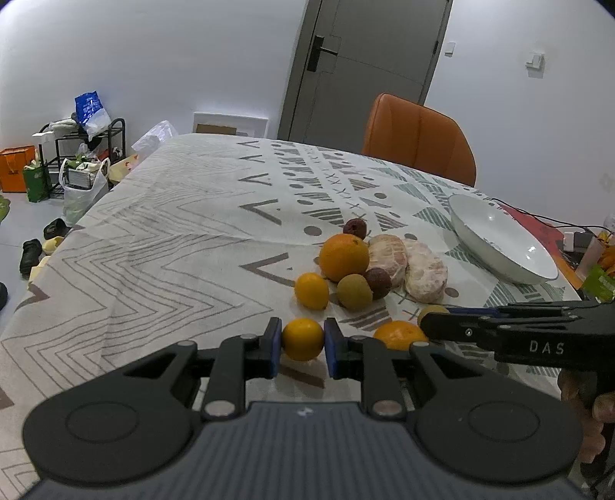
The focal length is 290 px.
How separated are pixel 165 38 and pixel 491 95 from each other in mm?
1796

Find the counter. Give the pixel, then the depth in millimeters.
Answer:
(154, 254), 207 millimeters

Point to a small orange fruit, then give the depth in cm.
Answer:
(303, 339), 13.1 cm

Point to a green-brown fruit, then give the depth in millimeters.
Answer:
(354, 291), 204 millimeters

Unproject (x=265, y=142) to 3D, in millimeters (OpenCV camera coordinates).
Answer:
(-73, -213, 503)

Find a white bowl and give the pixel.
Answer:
(500, 246)

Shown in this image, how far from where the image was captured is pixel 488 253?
290 mm

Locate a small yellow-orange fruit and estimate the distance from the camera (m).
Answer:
(311, 290), 0.197 m

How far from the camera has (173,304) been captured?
0.174 m

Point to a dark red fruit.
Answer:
(379, 278)

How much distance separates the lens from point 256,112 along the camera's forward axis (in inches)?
60.73

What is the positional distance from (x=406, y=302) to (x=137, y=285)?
21.3cm

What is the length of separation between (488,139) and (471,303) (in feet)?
4.163

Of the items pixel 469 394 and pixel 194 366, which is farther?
pixel 194 366

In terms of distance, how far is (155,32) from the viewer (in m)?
1.097

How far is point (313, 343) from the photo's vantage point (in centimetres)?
13.1

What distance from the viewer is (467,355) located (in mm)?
191

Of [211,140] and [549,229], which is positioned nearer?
[211,140]

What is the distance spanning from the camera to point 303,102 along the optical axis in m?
1.542

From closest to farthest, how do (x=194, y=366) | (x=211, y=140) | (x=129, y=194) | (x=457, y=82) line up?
(x=194, y=366) < (x=129, y=194) < (x=211, y=140) < (x=457, y=82)

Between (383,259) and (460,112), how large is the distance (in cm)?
152.4

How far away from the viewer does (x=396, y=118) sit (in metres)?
0.768

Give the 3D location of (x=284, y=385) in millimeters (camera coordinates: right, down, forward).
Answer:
(-11, 72, 149)
